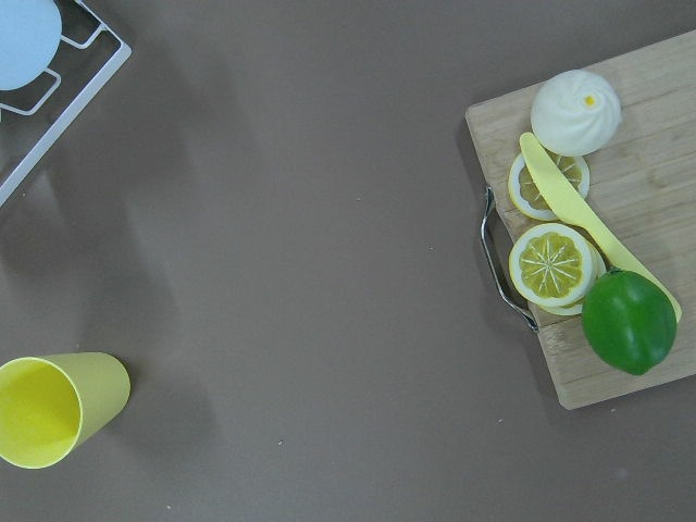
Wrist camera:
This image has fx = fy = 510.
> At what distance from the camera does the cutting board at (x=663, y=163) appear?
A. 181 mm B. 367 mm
B
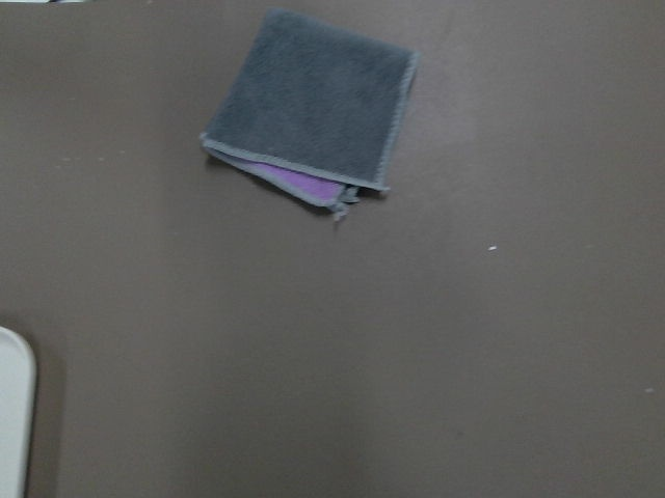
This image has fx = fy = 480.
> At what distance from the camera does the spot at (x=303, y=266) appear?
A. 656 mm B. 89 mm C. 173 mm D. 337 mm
D
